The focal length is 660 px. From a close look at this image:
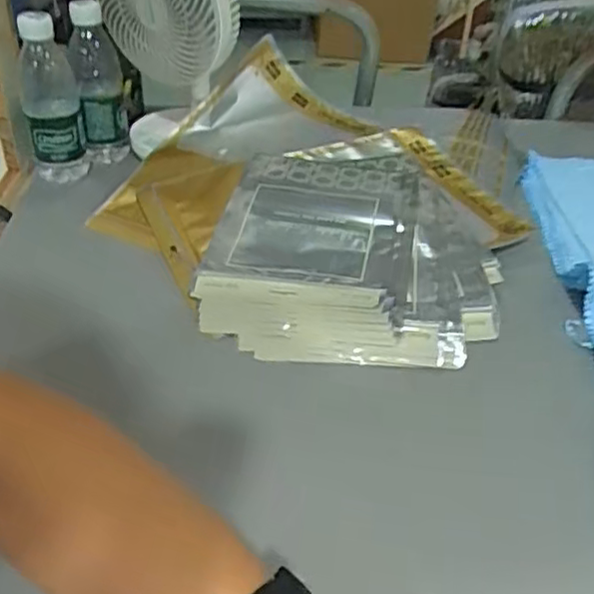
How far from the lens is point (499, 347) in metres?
0.580

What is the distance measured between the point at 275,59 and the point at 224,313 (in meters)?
0.400

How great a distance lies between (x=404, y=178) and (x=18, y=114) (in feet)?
1.396

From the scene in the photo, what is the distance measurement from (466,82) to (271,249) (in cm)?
104.2

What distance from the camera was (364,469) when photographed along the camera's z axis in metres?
0.550

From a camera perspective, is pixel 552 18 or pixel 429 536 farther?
pixel 552 18

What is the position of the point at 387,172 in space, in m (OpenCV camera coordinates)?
(0.105, -0.144, 0.756)

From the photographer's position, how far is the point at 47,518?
29.5 cm

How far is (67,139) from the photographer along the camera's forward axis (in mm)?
723

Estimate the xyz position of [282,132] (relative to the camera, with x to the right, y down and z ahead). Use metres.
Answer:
(-0.019, -0.211, 0.843)

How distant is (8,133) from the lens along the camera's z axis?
73.8 cm

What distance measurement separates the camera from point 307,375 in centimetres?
54.4

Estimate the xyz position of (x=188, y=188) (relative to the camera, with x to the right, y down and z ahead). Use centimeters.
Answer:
(-11.8, -11.9, 72.2)

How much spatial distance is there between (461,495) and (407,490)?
4.4 cm

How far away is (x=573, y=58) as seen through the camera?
3.214ft

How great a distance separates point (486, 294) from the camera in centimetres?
59.4

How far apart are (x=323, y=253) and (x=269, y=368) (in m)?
0.148

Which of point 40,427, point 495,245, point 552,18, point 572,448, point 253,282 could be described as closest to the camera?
point 40,427

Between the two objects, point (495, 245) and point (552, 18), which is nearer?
point (495, 245)

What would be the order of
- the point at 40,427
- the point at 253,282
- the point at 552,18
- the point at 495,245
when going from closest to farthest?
1. the point at 40,427
2. the point at 253,282
3. the point at 495,245
4. the point at 552,18

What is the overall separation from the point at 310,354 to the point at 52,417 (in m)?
0.263

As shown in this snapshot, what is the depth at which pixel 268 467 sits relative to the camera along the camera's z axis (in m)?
0.571

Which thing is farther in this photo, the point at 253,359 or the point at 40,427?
the point at 253,359
